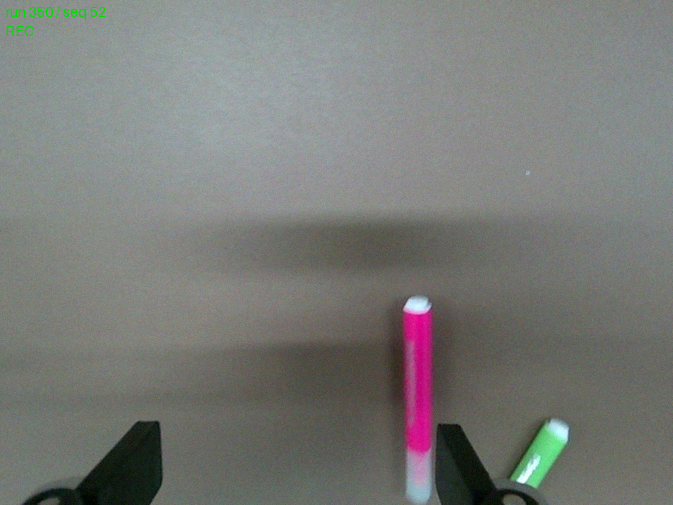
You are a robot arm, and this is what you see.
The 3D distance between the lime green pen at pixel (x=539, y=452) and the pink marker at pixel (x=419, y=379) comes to 9.3 centimeters.
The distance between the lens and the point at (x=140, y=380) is 28.0 centimeters.
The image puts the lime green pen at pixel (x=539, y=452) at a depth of 29.1 centimeters.
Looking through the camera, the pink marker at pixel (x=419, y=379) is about 28.0 centimeters away.
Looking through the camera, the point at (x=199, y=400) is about 28.4 centimeters away.
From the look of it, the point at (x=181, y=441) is 28.9 centimeters from the camera.
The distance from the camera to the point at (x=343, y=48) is 24.8 centimeters.
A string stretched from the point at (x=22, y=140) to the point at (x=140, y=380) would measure 15.1 centimeters.
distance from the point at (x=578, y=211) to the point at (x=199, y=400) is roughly 25.2 centimeters
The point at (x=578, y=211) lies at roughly 27.0 centimeters from the camera.
